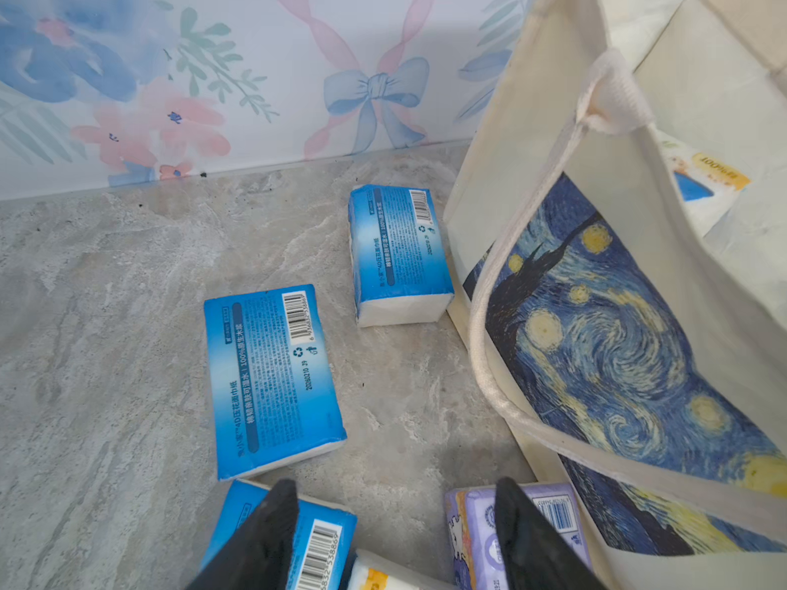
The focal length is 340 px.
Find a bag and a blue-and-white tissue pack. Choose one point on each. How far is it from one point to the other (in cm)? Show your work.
Bag: pixel (639, 367), depth ≈ 21.1 cm
Blue-and-white tissue pack: pixel (402, 280), depth ≈ 31.5 cm
Offset in the image plane ≈ 15.8 cm
Depth offset = 31.5 - 21.1 = 10.4 cm
Total distance = √(offset in the image plane² + depth offset²) = √(15.8² + 10.4²) = 18.9 cm
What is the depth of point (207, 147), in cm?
40.7
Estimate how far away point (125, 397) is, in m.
0.295
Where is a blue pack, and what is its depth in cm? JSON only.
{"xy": [326, 523], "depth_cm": 22.4}
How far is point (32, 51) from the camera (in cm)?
28.7
